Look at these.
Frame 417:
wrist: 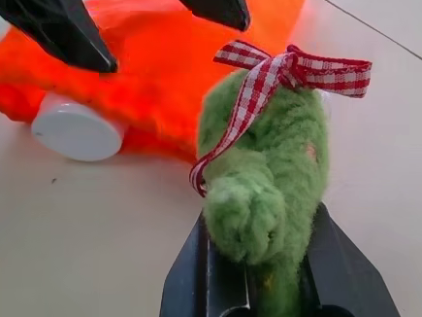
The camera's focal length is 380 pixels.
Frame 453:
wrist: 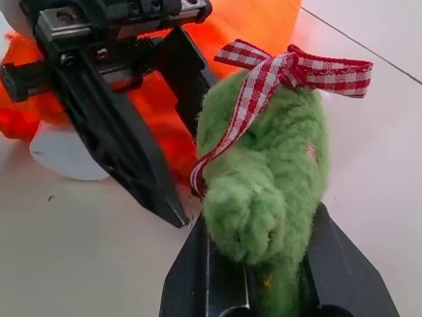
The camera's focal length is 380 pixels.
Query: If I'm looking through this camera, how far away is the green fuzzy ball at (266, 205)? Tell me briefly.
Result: Depth: 2.4 inches.
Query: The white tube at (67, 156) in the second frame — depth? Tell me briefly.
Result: 7.5 inches.
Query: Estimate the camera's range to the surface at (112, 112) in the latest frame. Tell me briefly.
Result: Looks like 5.4 inches.
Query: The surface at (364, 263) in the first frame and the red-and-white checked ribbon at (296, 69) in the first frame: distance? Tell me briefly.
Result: About 1.8 inches apart.
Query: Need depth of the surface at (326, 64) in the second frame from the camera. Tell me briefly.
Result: 3.4 inches, roughly.
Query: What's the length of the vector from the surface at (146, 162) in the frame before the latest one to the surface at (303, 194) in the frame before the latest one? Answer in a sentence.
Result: My estimate is 5.0 inches.
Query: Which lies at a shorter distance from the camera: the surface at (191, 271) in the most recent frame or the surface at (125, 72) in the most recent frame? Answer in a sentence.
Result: It looks like the surface at (191, 271) in the most recent frame is nearer.
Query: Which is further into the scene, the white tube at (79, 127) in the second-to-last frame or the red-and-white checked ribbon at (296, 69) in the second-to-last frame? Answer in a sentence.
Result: It would be the white tube.
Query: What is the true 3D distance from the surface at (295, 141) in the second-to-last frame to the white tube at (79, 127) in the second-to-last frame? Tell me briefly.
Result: Around 5.0 inches.
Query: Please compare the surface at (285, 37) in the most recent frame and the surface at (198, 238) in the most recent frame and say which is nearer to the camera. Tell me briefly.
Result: The surface at (198, 238) in the most recent frame.
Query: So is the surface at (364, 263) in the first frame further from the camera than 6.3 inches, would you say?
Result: No
